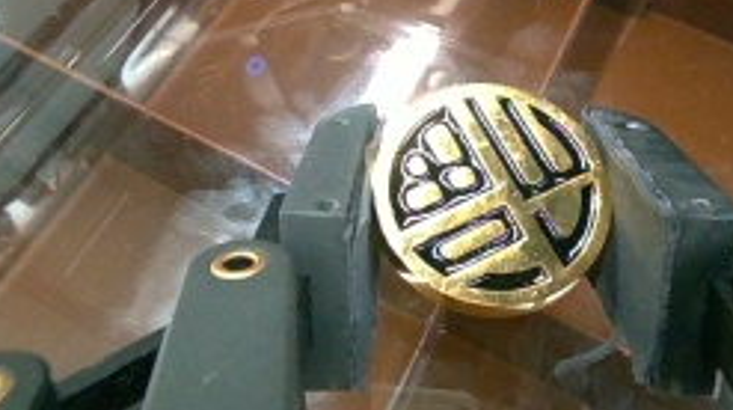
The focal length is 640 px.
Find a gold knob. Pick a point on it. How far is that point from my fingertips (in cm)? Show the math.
Where the fingertips would meet: pixel (482, 161), depth ≈ 11.2 cm
Gold knob: pixel (488, 197), depth ≈ 8.9 cm
Ahead = object depth − fingertip depth = 8.9 − 11.2 = -2.3 cm
Right of the fingertips ≈ -0.2 cm
Down from the fingertips ≈ 0.4 cm
Straight-line distance = √(ahead² + right² + down²) = √((-2.3)² + (-0.2)² + 0.4²) = 2.3 cm
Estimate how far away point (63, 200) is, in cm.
18.0
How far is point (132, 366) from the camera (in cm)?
6.7
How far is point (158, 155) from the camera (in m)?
0.182
